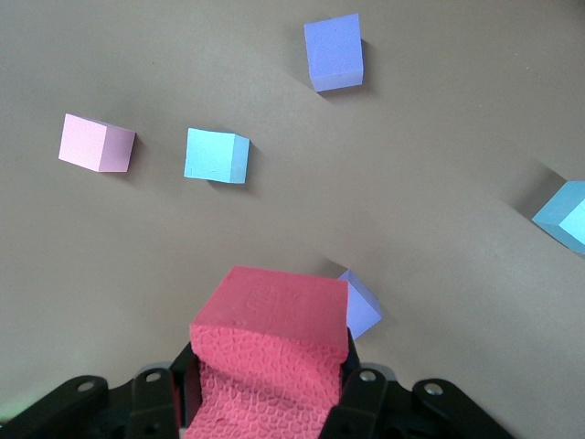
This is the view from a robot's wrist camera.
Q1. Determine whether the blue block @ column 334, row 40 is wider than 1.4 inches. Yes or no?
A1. yes

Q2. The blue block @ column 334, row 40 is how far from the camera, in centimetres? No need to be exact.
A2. The blue block @ column 334, row 40 appears at a camera distance of 39 centimetres.

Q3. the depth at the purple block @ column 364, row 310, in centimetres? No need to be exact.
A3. From where the picture was taken, the purple block @ column 364, row 310 is about 42 centimetres away.

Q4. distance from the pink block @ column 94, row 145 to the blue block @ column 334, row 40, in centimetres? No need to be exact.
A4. As the crow flies, the pink block @ column 94, row 145 to the blue block @ column 334, row 40 is 32 centimetres.

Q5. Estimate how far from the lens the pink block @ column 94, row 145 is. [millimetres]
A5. From the lens, the pink block @ column 94, row 145 is about 448 millimetres away.

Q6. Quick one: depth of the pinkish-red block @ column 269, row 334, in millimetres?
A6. From the lens, the pinkish-red block @ column 269, row 334 is about 131 millimetres away.

